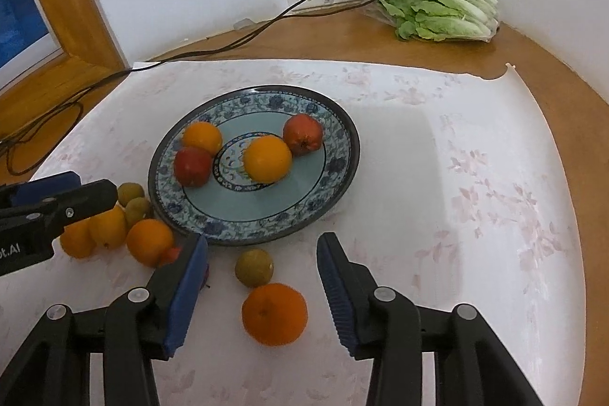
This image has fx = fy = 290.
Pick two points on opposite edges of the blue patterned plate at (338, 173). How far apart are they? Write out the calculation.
True span ≈ 17.2 cm
Opposite edges: (151, 199), (356, 131)
Span in the image = √((356 − 151)² + (199 − 131)²) = 216 px
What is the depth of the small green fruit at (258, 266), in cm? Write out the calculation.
True span ≈ 2.4 cm
Opposite edges: (235, 275), (273, 261)
Span in the image = √((273 − 235)² + (275 − 261)²) = 40 px
Distance = focal length × true span ÷ span in the image = 290 × 2.4 ÷ 40 = 17.4 cm
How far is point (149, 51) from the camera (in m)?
0.48
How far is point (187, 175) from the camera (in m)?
0.22
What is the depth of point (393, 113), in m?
0.25
